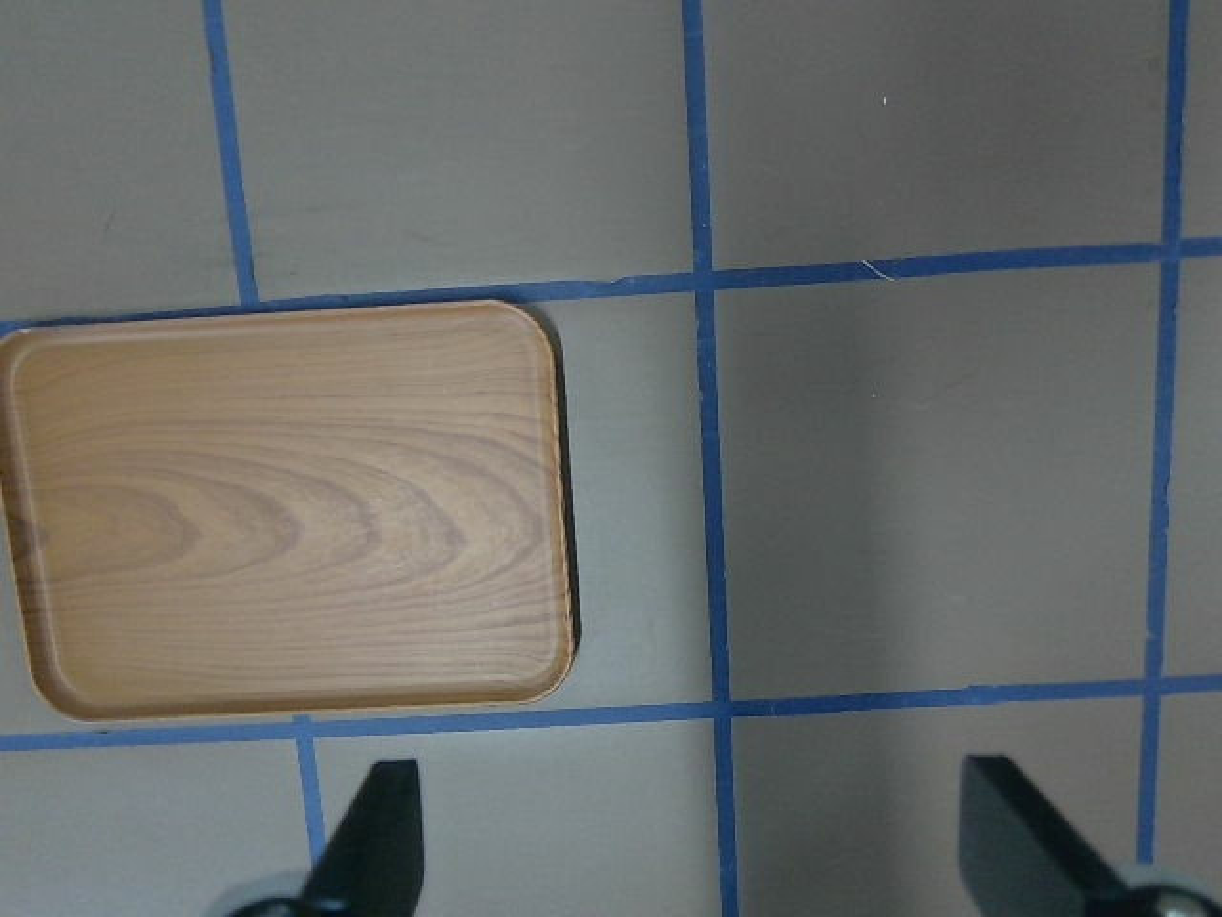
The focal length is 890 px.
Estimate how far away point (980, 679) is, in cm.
50.1
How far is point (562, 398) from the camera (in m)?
0.480
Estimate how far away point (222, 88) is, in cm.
45.8
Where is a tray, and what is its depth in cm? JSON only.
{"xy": [294, 511], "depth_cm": 49.2}
